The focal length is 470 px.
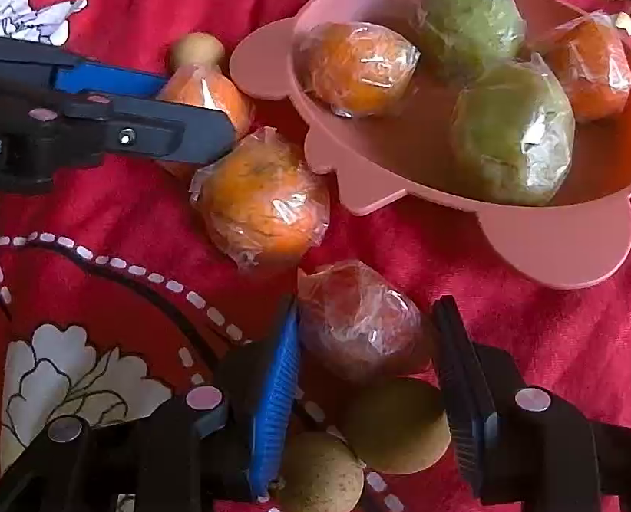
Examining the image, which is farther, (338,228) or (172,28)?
(172,28)

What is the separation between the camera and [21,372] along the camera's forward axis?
135 millimetres

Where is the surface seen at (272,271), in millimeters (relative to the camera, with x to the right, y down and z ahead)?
(-13, 5, 147)

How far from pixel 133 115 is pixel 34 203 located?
0.257 ft

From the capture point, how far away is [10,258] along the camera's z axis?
0.157 meters

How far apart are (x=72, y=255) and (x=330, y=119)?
0.108 meters

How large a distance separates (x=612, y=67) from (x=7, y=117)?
18.7 centimetres

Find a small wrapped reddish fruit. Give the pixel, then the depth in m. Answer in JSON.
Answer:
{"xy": [361, 320], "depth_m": 0.105}

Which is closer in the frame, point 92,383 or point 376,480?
point 376,480

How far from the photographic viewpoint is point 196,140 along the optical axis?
0.144m

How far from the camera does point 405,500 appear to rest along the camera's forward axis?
10.7 centimetres

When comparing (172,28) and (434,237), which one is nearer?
(434,237)

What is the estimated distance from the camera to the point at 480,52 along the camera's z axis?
0.155 meters

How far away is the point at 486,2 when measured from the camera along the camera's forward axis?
0.151m

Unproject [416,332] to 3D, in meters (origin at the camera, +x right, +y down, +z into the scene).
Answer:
(0.024, 0.018, 0.109)

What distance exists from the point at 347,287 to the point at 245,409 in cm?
4.1

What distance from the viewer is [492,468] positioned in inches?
2.66

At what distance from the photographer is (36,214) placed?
6.51 inches
